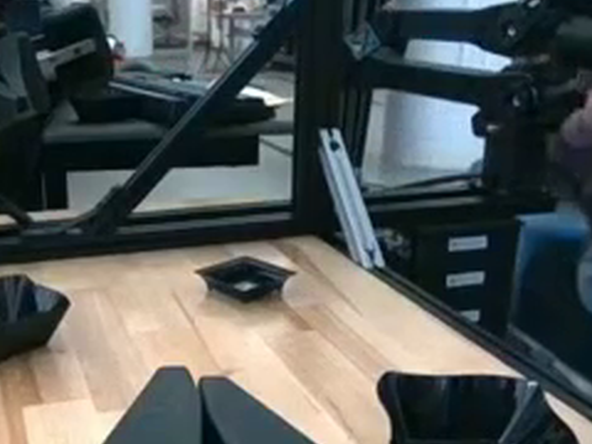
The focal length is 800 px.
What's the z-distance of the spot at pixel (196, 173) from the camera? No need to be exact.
Approximately 89 cm.
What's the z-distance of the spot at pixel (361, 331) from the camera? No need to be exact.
Approximately 57 cm.
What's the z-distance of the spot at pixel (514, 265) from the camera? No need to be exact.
Approximately 89 cm.
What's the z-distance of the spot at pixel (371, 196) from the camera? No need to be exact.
Approximately 84 cm.
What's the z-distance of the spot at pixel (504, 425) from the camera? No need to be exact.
Approximately 44 cm.
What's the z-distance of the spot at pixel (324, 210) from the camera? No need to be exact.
Approximately 80 cm.
